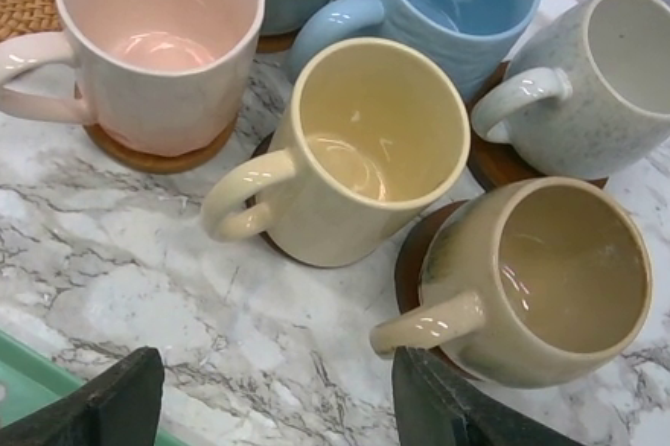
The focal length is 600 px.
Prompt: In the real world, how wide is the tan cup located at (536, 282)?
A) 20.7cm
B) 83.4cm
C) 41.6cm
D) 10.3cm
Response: D

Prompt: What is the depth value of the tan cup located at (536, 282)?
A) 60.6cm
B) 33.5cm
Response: B

